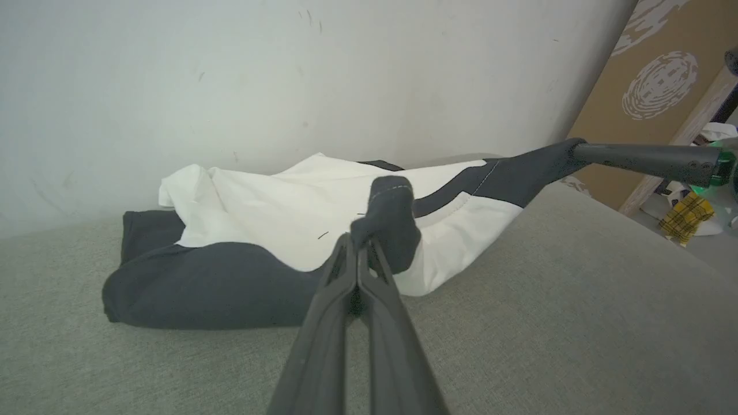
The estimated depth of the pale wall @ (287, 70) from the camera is 44 cm.
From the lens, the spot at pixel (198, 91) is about 39 cm away.
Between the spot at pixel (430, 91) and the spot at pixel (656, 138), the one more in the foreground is the spot at pixel (430, 91).
